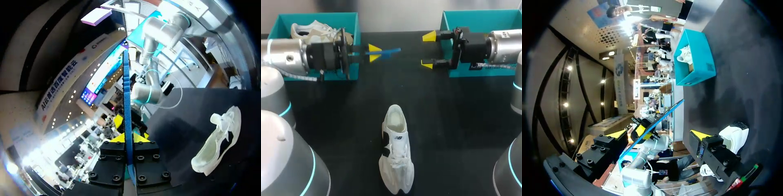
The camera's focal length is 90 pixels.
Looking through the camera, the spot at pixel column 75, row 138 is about 17 feet away.
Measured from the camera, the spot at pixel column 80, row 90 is 21 feet away.
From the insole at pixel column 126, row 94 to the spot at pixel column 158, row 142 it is 2 feet.
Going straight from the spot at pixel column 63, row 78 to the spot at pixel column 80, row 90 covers 6 feet.
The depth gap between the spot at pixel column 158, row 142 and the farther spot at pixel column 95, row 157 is 2 feet.
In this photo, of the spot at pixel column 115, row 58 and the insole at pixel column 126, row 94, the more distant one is the spot at pixel column 115, row 58.
